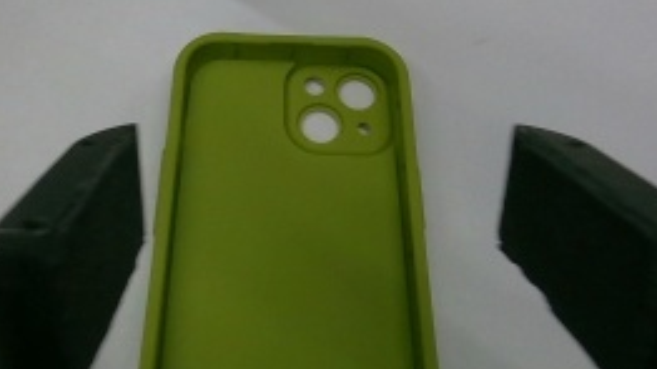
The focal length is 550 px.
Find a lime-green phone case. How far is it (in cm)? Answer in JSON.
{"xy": [289, 337], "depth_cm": 15.0}
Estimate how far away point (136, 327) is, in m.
0.15
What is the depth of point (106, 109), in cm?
18.3
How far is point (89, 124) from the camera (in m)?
0.18
